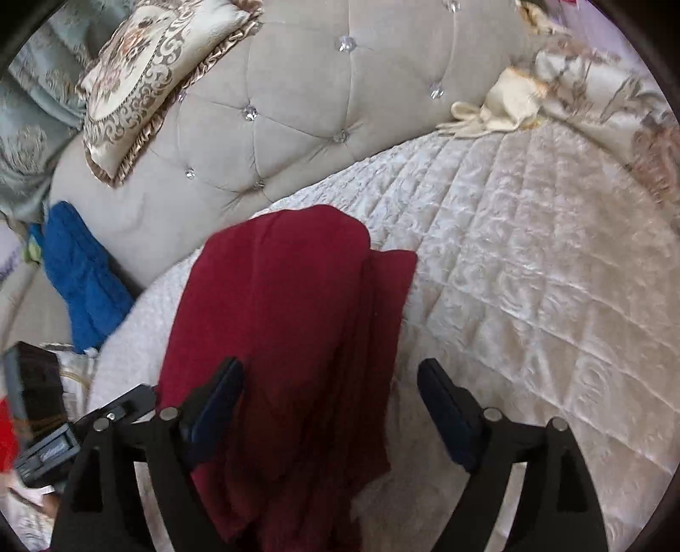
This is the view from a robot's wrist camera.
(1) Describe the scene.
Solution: A gripper with two dark jaws reaches over a bed with a pale quilted cover, where a dark red piece of fabric lies bunched up. Behind it is a beige tufted headboard with shiny buttons and a patterned ruffled cushion leaning on it. A blue cloth lies to the left, and a cream cloth rests near the headboard.
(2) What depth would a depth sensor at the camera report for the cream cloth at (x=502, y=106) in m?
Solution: 0.209 m
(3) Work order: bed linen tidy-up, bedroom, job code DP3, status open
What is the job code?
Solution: DP3
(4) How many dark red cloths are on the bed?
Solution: One
